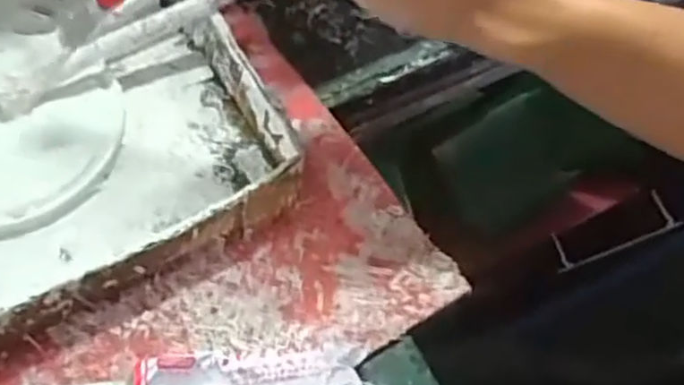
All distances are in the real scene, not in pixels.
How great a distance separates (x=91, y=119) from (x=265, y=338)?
15.5 cm

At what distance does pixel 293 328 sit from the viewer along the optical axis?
32.1cm

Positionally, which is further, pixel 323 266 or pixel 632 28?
pixel 323 266

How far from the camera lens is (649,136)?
336 mm

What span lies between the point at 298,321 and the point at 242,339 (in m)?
0.028

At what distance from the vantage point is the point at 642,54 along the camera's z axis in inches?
11.55

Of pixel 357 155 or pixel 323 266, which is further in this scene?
pixel 357 155

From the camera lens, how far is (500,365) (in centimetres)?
56.5

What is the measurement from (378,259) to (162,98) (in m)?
0.153

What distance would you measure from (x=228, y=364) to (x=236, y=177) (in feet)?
0.346

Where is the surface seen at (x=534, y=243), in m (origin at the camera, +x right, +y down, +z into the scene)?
(0.317, 0.087, 1.168)

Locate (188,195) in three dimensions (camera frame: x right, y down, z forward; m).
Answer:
(-0.079, 0.002, 0.348)

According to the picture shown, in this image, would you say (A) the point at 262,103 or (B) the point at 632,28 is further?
(A) the point at 262,103

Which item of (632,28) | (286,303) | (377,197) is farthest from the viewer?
(377,197)

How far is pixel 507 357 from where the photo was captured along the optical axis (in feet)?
1.897

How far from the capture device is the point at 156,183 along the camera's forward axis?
35.4cm

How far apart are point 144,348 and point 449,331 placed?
0.822m

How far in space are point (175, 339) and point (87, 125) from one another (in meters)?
0.129

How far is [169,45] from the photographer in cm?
40.3

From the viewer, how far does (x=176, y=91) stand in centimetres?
38.5

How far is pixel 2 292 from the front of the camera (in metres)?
0.320

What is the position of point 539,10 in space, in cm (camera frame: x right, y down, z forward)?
(7.6, -7.0, 27.6)

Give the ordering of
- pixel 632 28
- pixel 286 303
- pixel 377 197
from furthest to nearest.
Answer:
pixel 377 197, pixel 286 303, pixel 632 28
